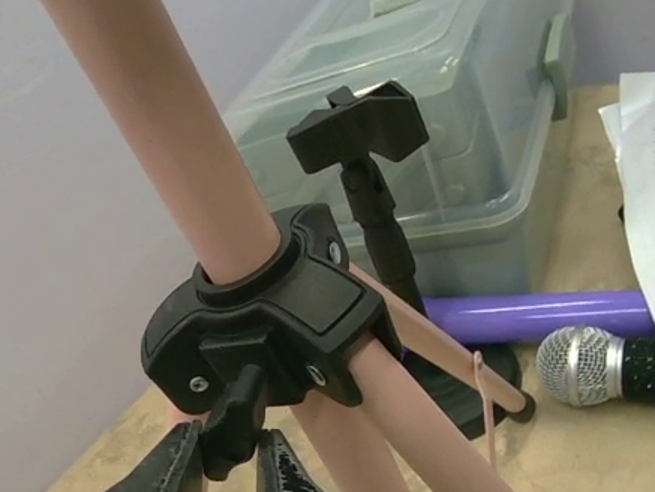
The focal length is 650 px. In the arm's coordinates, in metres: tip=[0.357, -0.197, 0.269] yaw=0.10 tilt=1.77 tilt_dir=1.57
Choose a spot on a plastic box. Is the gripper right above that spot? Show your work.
Plastic box: pixel (453, 32)
Where the gripper would land: (229, 441)
Offset right in the image ≈ 0.128 m
Offset up in the image ≈ 0.333 m
Image right, in the arm's axes = (cos(yaw), sin(yaw)) = (cos(0.10), sin(0.10)) = (0.995, 0.100)
Image up, in the arm's axes = (-sin(yaw), cos(yaw)) = (-0.100, 0.995)
Move = offset right * image right + offset up * image up = 0.128 * (0.995, 0.100) + 0.333 * (-0.100, 0.995) = (0.094, 0.344) m
Goal = tip + move = (0.357, -0.197) + (0.094, 0.344) = (0.451, 0.147) m
Distance to move = sqrt(0.094^2 + 0.344^2) = 0.357 m
Lined up (within 0.02 m)? 0.357 >= 0.02, so no
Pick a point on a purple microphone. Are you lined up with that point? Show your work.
Purple microphone: pixel (480, 320)
Where the gripper would land: (229, 441)
Offset right in the image ≈ 0.080 m
Offset up in the image ≈ 0.263 m
Image right, in the arm's axes = (cos(yaw), sin(yaw)) = (cos(0.10), sin(0.10)) = (0.995, 0.100)
Image up, in the arm's axes = (-sin(yaw), cos(yaw)) = (-0.100, 0.995)
Move = offset right * image right + offset up * image up = 0.080 * (0.995, 0.100) + 0.263 * (-0.100, 0.995) = (0.053, 0.270) m
Goal = tip + move = (0.357, -0.197) + (0.053, 0.270) = (0.410, 0.073) m
Distance to move = sqrt(0.053^2 + 0.270^2) = 0.275 m
Lined up (within 0.02 m)? 0.275 >= 0.02, so no
